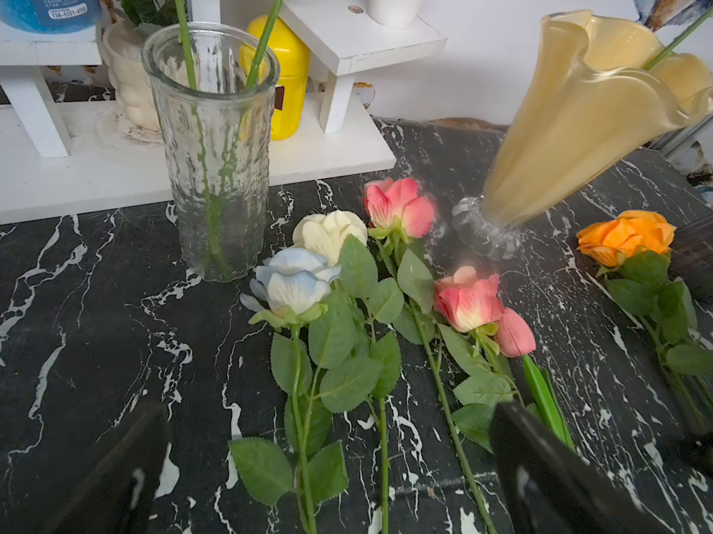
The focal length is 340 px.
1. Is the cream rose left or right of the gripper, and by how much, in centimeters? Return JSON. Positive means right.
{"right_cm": -1.1}
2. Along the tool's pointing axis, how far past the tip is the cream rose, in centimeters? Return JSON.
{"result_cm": 23.3}
